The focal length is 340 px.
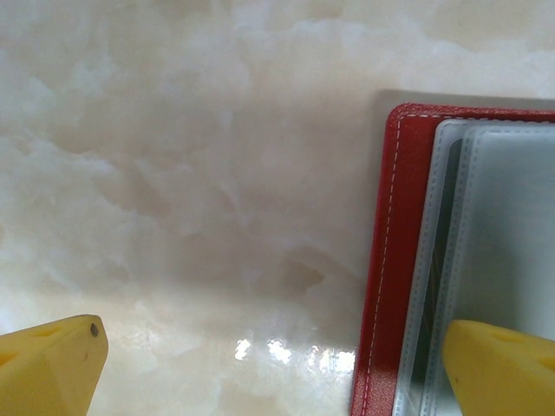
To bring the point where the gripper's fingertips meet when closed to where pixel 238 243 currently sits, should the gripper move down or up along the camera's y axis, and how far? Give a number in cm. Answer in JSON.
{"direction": "up", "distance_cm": 2.3}

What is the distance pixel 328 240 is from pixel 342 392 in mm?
51

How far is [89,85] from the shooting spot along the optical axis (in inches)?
4.55

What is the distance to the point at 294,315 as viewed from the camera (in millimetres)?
111

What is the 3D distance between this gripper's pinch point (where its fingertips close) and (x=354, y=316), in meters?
0.029

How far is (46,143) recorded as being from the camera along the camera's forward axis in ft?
0.400

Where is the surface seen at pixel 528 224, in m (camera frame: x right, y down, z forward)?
(0.065, 0.003, 0.085)

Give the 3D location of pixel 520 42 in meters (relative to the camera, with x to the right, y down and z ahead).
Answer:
(0.066, -0.045, 0.090)

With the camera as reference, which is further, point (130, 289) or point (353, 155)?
point (130, 289)

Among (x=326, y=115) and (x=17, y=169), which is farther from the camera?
(x=17, y=169)

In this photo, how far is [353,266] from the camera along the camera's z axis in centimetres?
10.6

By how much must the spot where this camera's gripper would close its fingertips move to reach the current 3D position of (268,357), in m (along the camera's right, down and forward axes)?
(-0.002, 0.015, 0.021)

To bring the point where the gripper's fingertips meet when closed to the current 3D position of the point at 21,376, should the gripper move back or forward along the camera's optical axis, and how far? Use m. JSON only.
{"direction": "back", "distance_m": 0.030}

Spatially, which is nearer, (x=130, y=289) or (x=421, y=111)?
(x=421, y=111)

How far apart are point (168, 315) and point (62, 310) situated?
45 millimetres

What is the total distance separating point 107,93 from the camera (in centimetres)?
11.5

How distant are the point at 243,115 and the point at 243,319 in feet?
0.219

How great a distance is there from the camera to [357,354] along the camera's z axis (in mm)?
109

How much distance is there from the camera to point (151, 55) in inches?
4.34

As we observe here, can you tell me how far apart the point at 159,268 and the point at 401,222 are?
0.081 m

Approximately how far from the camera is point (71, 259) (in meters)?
0.126

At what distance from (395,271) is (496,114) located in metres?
0.051

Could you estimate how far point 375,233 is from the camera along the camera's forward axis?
4.02 inches

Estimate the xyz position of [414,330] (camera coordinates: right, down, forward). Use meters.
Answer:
(0.042, 0.036, 0.101)
